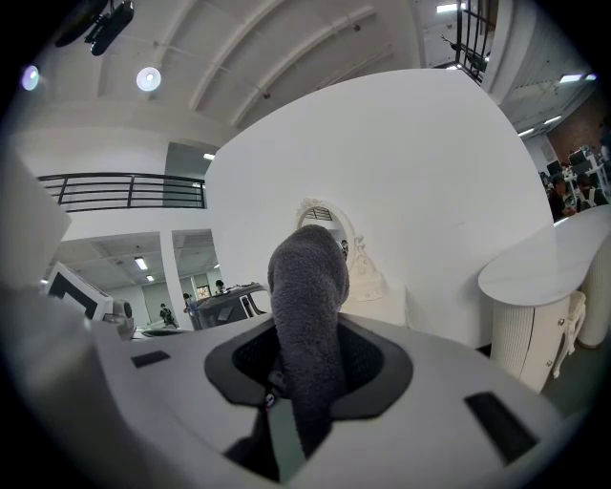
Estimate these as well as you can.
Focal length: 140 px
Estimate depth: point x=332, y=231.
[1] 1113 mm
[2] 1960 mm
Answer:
1
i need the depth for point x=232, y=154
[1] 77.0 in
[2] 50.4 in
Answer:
1
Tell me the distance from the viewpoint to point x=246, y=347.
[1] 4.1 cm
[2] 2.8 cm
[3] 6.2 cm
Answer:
3
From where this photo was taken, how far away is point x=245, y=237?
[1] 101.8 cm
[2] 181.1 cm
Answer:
2
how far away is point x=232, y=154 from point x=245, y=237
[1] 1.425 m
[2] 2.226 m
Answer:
1
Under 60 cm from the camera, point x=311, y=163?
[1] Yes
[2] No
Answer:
2
